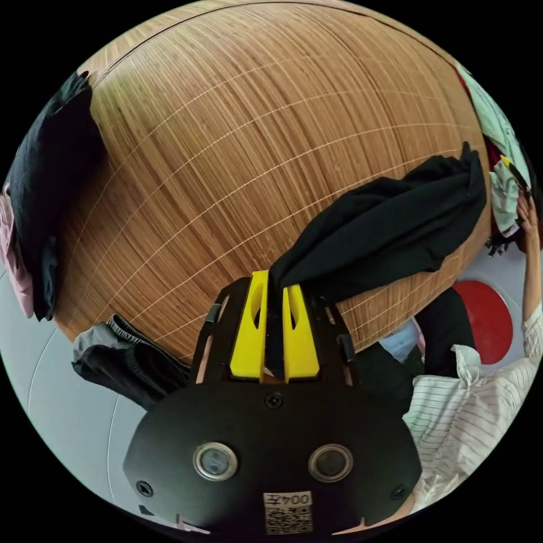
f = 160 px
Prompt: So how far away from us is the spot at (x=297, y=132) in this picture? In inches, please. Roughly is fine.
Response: approximately 5 in

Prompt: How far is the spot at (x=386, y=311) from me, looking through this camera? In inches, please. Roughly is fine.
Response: approximately 11 in

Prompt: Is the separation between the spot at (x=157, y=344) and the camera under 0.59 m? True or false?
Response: true

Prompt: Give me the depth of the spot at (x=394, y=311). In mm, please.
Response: approximately 278 mm

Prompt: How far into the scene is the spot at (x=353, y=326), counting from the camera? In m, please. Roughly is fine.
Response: approximately 0.27 m

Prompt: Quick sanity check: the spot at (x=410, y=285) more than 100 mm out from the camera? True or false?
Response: true

